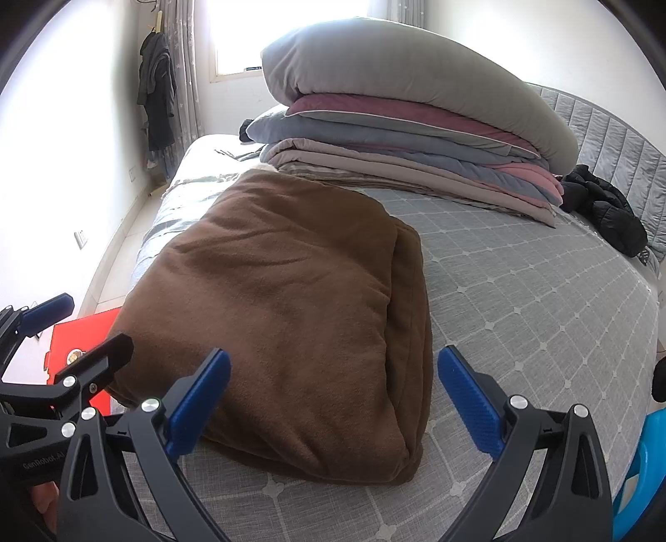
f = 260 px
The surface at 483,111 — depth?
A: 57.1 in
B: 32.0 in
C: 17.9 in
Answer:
C
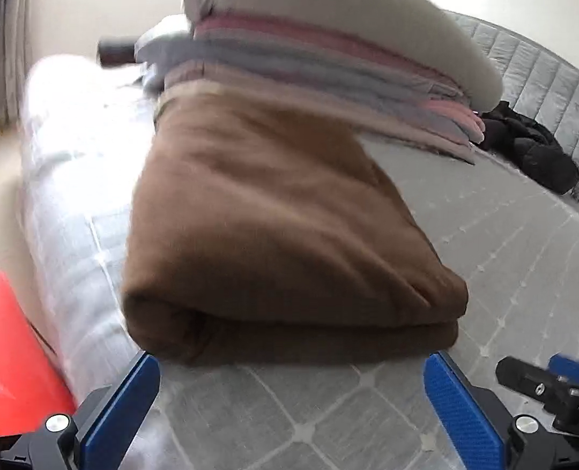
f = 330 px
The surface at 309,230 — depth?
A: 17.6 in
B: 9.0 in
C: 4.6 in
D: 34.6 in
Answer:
B
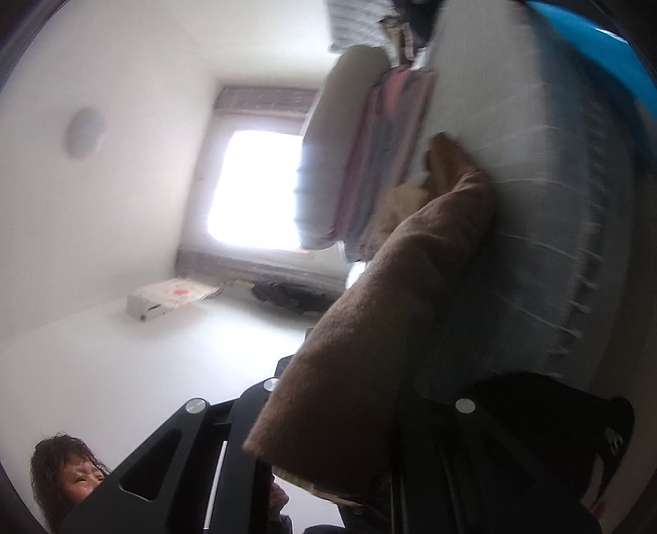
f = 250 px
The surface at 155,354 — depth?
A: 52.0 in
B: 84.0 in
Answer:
A
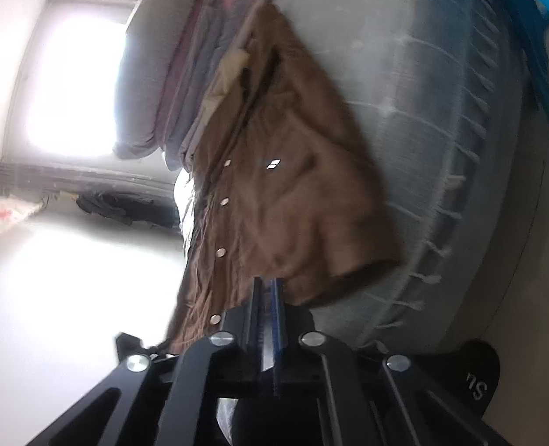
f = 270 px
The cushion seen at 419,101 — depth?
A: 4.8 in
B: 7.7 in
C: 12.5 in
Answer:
B
